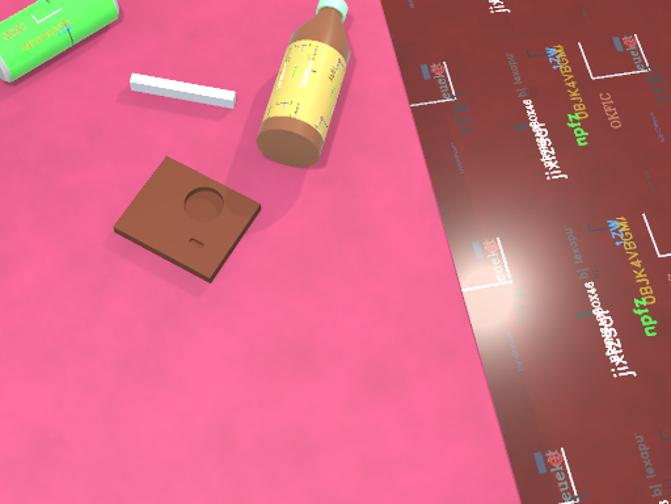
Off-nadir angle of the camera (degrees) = 27°
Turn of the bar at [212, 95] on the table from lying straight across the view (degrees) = 11°
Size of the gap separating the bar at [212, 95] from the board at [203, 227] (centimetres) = 7 cm
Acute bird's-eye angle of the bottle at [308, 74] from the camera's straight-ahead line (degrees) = 10°
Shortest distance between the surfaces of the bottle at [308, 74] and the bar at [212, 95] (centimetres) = 4 cm
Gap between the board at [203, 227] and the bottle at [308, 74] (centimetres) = 5 cm
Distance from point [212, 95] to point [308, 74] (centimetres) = 10 cm
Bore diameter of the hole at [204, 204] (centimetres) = 4 cm
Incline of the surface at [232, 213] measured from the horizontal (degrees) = 0°
